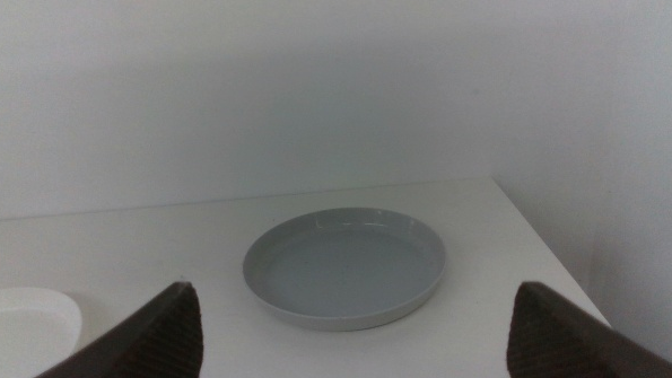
Question: Give me the depth of the grey bowl at pixel [346, 263]. Answer in mm. Format: JSON
Answer: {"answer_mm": 494}

Question: Point [302, 283] is how far from the camera? Answer in mm. Format: JSON
Answer: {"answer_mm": 467}

Question: How far from the camera would you say point [227, 175] is? Answer in mm. Format: JSON
Answer: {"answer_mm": 649}

